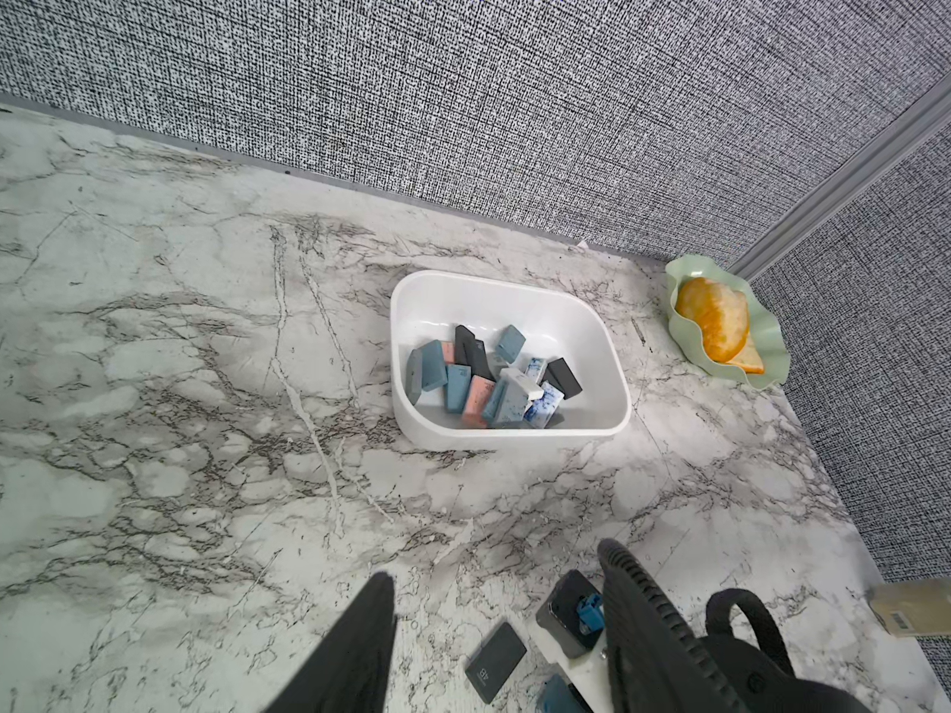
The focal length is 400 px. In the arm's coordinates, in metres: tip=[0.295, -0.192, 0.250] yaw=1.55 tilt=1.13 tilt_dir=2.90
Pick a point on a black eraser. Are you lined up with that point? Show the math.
Black eraser: pixel (493, 664)
Going straight down, the gripper lands at: (348, 637)
Error right in the image ≈ 0.106 m
Error up in the image ≈ -0.015 m
Image right, in the arm's axes = (cos(yaw), sin(yaw)) = (cos(1.55), sin(1.55)) = (0.021, 1.000)
Image up, in the arm's axes = (-sin(yaw), cos(yaw)) = (-1.000, 0.021)
Move = error right × image right + error up × image up = 0.106 × (0.021, 1.000) + (-0.015) × (-1.000, 0.021) = (0.017, 0.106) m
Target = tip + move = (0.295, -0.192) + (0.017, 0.106) = (0.312, -0.086) m
Length of the move = √(0.017² + 0.106²) = 0.107 m
Lined up (within 0.02 m)? 0.107 ≥ 0.02, so no
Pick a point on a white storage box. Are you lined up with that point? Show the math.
White storage box: pixel (438, 300)
Going straight down, the gripper lands at: (348, 637)
Error right in the image ≈ 0.030 m
Error up in the image ≈ 0.270 m
Image right, in the arm's axes = (cos(yaw), sin(yaw)) = (cos(1.55), sin(1.55)) = (0.021, 1.000)
Image up, in the arm's axes = (-sin(yaw), cos(yaw)) = (-1.000, 0.021)
Move = error right × image right + error up × image up = 0.030 × (0.021, 1.000) + 0.270 × (-1.000, 0.021) = (-0.269, 0.036) m
Target = tip + move = (0.295, -0.192) + (-0.269, 0.036) = (0.026, -0.156) m
Length of the move = √((-0.269)² + 0.036²) = 0.271 m
Lined up (within 0.02 m)? 0.271 ≥ 0.02, so no
